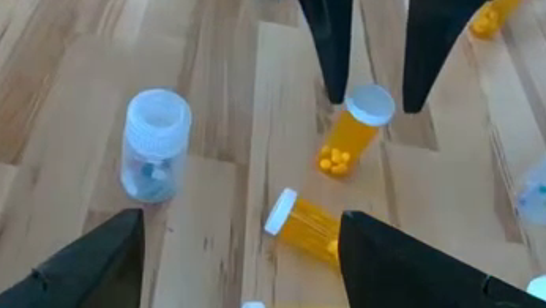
[request] I need the width of the yellow bottle at (368,109).
[reply] 2.3 centimetres
[request] How far back from the lens is the yellow bottle at (368,109)?
[reply] 27.8 centimetres
